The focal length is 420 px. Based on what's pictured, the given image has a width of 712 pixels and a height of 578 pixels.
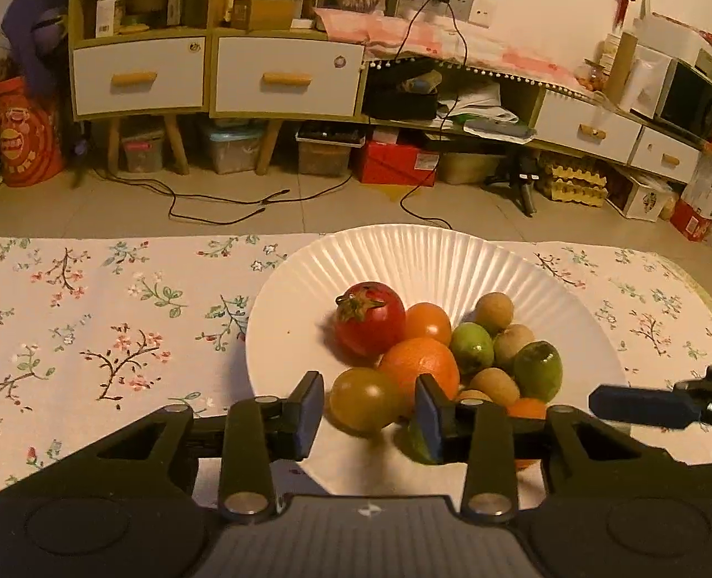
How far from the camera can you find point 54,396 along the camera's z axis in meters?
0.18

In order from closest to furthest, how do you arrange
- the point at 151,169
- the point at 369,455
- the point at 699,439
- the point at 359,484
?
1. the point at 359,484
2. the point at 369,455
3. the point at 699,439
4. the point at 151,169

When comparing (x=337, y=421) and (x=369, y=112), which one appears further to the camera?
(x=369, y=112)

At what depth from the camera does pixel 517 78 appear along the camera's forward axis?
983mm

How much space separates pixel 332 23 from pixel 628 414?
41.11 inches

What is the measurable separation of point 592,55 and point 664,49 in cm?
29.9

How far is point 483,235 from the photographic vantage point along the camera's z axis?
40.53 inches

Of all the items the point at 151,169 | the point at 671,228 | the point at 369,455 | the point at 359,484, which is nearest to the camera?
the point at 359,484

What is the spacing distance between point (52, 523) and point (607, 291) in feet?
1.30

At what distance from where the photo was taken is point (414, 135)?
1.11 meters

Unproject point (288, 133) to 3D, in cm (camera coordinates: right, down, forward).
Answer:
(-18.8, -42.8, 108.0)

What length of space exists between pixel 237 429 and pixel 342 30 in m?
1.03

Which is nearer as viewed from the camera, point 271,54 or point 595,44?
point 271,54

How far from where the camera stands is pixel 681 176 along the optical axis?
1.29 m

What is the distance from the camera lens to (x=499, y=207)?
3.835 feet

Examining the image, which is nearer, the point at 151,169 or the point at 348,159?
the point at 151,169

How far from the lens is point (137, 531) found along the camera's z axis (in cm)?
4.8

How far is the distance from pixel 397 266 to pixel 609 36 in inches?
61.37

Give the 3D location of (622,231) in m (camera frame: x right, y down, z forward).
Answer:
(0.947, -0.205, 1.242)

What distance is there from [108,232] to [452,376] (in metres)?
0.90

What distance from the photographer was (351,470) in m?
0.15

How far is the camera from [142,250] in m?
0.28

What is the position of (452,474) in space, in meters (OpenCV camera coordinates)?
(0.042, 0.083, 0.168)
